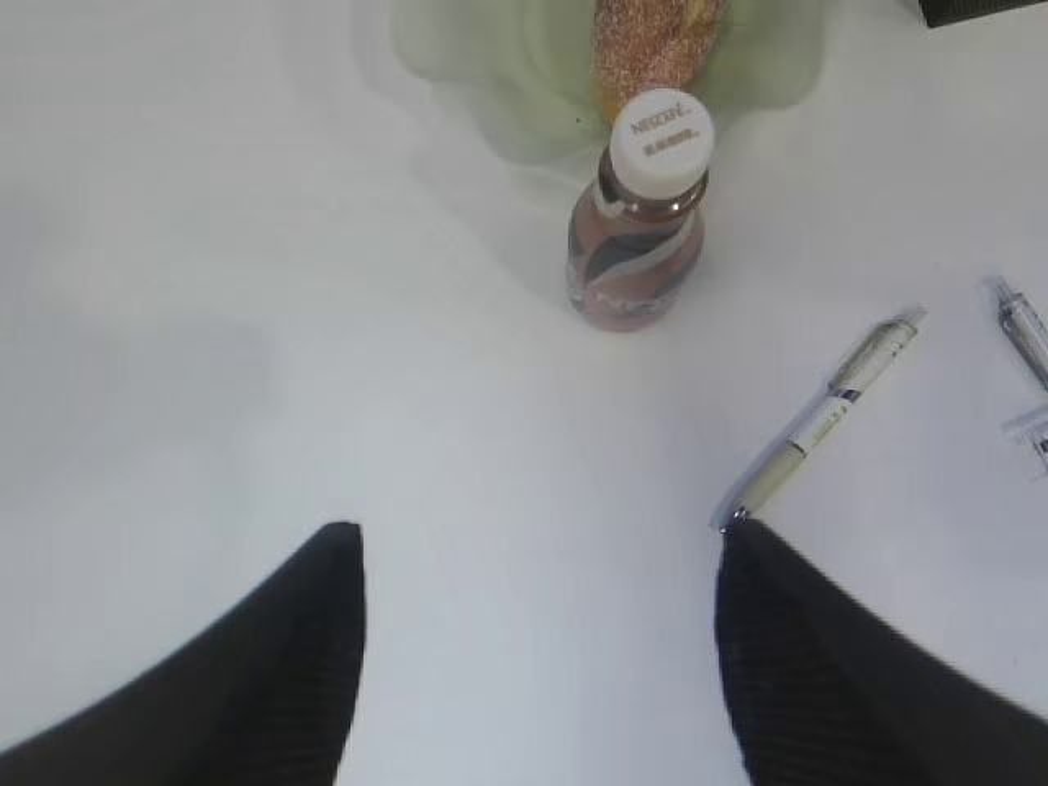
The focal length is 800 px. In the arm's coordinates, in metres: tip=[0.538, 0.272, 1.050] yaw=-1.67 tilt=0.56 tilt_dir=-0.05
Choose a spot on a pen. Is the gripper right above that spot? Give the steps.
Pen: at (893, 334)
Spot straight below the gripper: (546, 538)
Gap right in the picture ≈ 0.166 m
Gap up in the picture ≈ 0.099 m
Picture right, in the arm's axes = (cos(yaw), sin(yaw)) = (cos(-1.67), sin(-1.67)) = (-0.099, -0.995)
Picture up, in the arm's axes = (-sin(yaw), cos(yaw)) = (0.995, -0.099)
Move = gap right × picture right + gap up × picture up = 0.166 × (-0.099, -0.995) + 0.099 × (0.995, -0.099) = (0.082, -0.175) m
New position = tip + move = (0.538, 0.272) + (0.082, -0.175) = (0.620, 0.097) m
Distance to move = √(0.082² + (-0.175)²) = 0.193 m
Lined up (within 0.02 m)? 0.193 ≥ 0.02, so no
